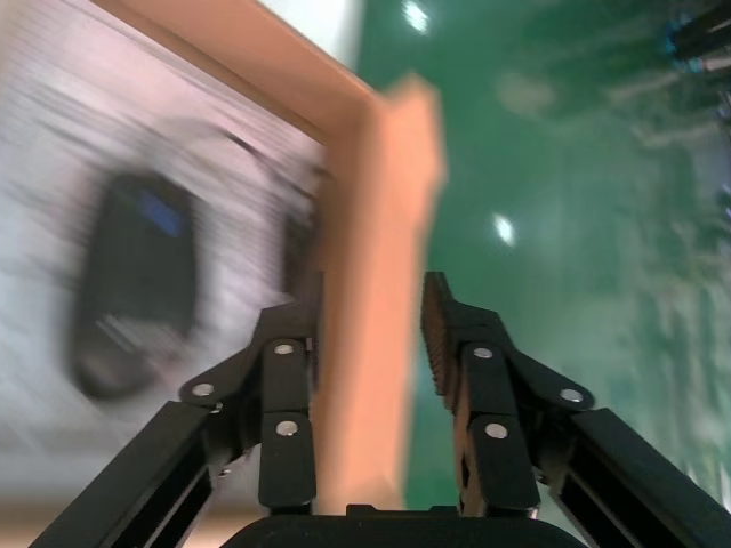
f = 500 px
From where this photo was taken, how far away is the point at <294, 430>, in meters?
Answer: 0.084 m.
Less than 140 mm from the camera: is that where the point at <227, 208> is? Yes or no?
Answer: No.
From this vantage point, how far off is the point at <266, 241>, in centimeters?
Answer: 27.8 cm.
